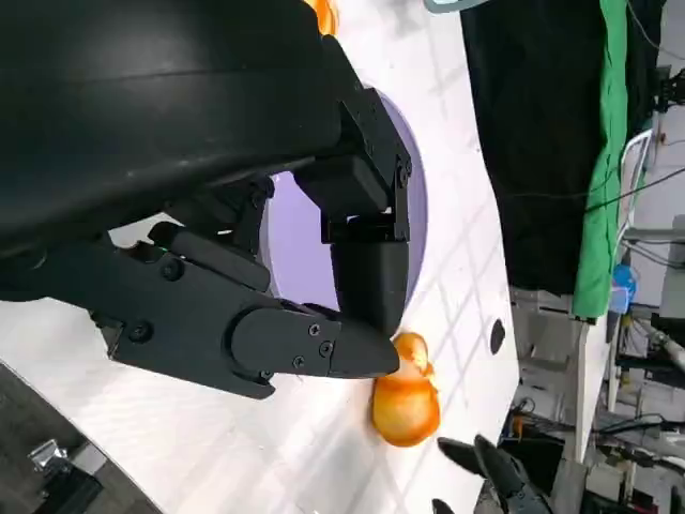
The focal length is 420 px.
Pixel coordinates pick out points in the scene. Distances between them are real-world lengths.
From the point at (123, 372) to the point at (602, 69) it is 80.1cm.
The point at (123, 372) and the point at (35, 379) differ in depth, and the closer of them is the point at (35, 379).
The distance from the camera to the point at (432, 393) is 38.7cm.
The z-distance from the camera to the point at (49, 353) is 18.1cm.
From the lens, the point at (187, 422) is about 23.8cm away.
